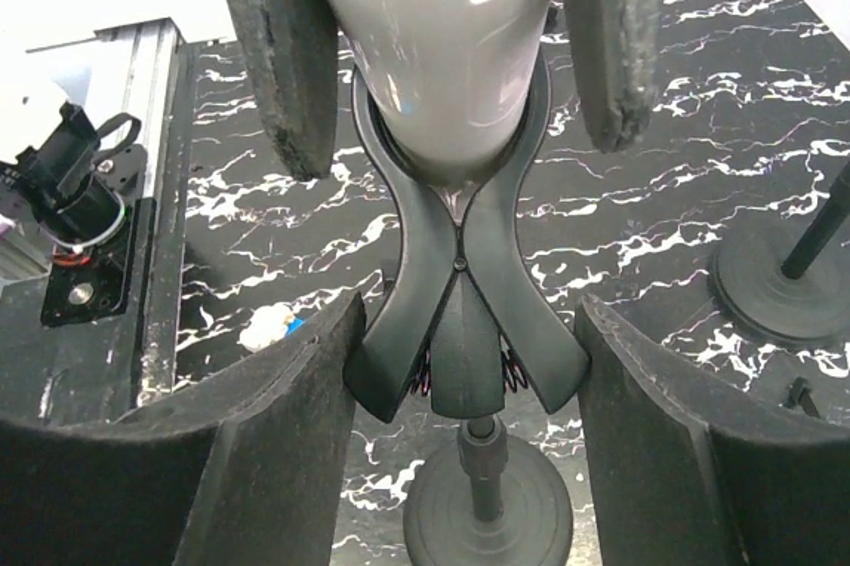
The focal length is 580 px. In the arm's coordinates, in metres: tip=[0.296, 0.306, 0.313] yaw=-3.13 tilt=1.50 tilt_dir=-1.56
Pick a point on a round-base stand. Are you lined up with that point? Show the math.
Round-base stand: pixel (524, 544)
Going straight down, the gripper lands at: (468, 308)
Offset right in the image ≈ 0.020 m
Offset up in the image ≈ -0.018 m
Image right, in the arm's axes = (cos(yaw), sin(yaw)) = (cos(-3.13), sin(-3.13)) = (-1.000, -0.012)
Image up, in the arm's axes = (-sin(yaw), cos(yaw)) = (0.012, -1.000)
Move = offset right × image right + offset up × image up = 0.020 × (-1.000, -0.012) + (-0.018) × (0.012, -1.000) = (-0.020, 0.018) m
Target = tip + move = (0.296, 0.306) + (-0.020, 0.018) = (0.276, 0.324) m
Length of the move = √((-0.020)² + 0.018²) = 0.027 m
Lined up (within 0.02 m)? 0.027 ≥ 0.02, so no
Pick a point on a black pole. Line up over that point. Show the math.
Black pole: pixel (815, 243)
Going straight down, the gripper lands at: (468, 308)
Offset right in the image ≈ 0.236 m
Offset up in the image ≈ 0.163 m
Image right, in the arm's axes = (cos(yaw), sin(yaw)) = (cos(-3.13), sin(-3.13)) = (-1.000, -0.012)
Image up, in the arm's axes = (-sin(yaw), cos(yaw)) = (0.012, -1.000)
Move = offset right × image right + offset up × image up = 0.236 × (-1.000, -0.012) + 0.163 × (0.012, -1.000) = (-0.234, -0.166) m
Target = tip + move = (0.296, 0.306) + (-0.234, -0.166) = (0.062, 0.140) m
Length of the move = √((-0.234)² + (-0.166)²) = 0.287 m
Lined up already (within 0.02 m)? 0.287 ≥ 0.02, so no
